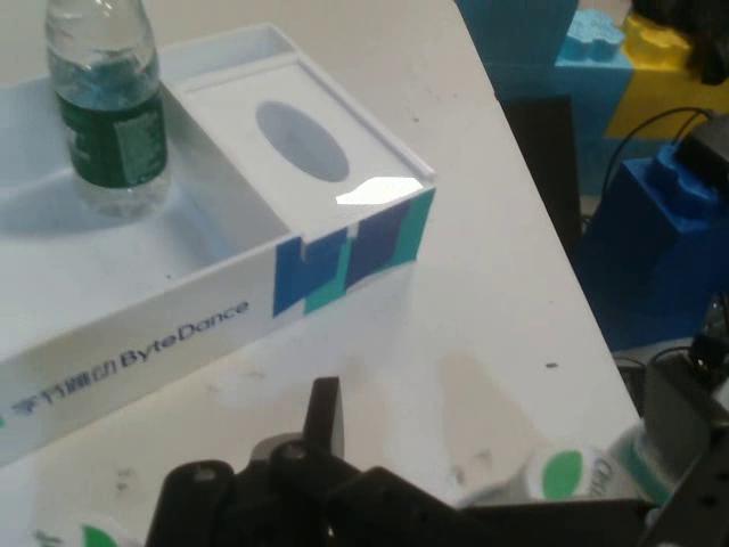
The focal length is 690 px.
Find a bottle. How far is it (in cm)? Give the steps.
Pixel: (103, 51)
Endpoints: (61, 111), (160, 102)
Size in pixels = √((160 − 61)² + (111 − 102)²) = 99 px
Real size ≈ 5.6 cm
Depth = focal length × real size / size in pixels = 690 × 5.6 / 99 = 39.0 cm
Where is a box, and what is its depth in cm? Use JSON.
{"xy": [297, 199], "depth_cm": 40.5}
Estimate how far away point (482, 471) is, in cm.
39.3
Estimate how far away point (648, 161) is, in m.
1.052
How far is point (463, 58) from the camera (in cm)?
68.7
